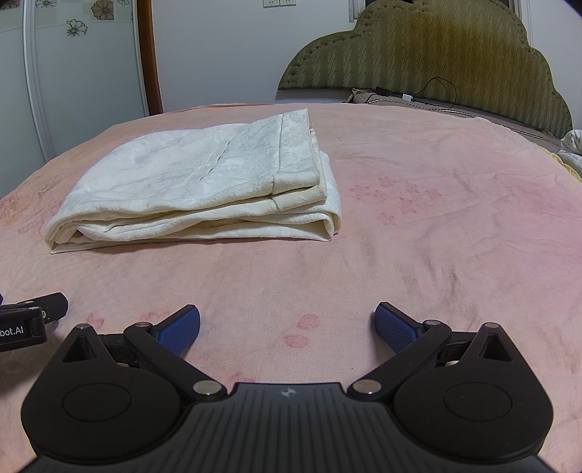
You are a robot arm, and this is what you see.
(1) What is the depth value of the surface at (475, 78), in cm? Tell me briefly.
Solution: The surface at (475, 78) lies at roughly 106.8cm from the camera.
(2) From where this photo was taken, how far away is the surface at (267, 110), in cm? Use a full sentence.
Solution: Relative to the camera, the surface at (267, 110) sits at a depth of 57.9cm.
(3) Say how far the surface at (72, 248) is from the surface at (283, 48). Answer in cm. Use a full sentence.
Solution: As the crow flies, the surface at (72, 248) to the surface at (283, 48) is 142.8cm.
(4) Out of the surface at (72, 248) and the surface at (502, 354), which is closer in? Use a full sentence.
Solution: Looking at the surface at (72, 248) and the surface at (502, 354), what sits nearer the lens is the surface at (502, 354).
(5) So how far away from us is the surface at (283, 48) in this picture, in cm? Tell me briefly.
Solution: The camera depth at the surface at (283, 48) is 116.5cm.
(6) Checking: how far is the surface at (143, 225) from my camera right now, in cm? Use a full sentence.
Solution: The image puts the surface at (143, 225) at a depth of 18.7cm.
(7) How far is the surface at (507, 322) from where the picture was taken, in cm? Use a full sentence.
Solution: Seen from the camera, the surface at (507, 322) lies at a depth of 12.9cm.
